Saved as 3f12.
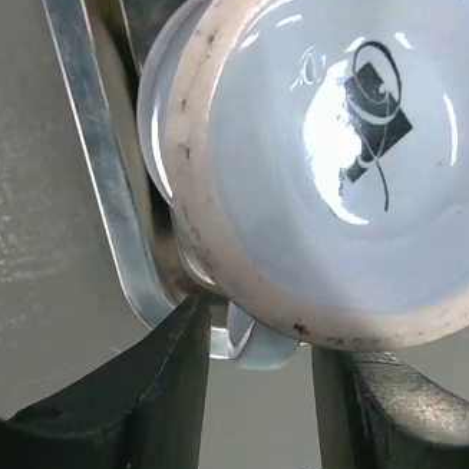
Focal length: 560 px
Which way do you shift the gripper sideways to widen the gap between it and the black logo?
Left
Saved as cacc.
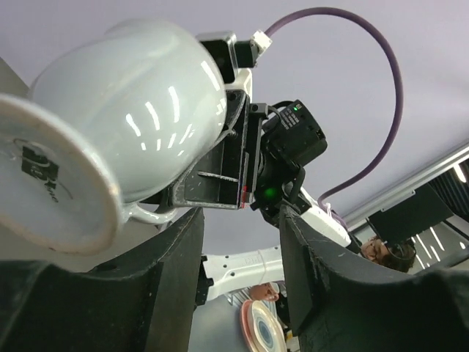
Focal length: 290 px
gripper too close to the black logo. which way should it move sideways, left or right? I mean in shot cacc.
Right
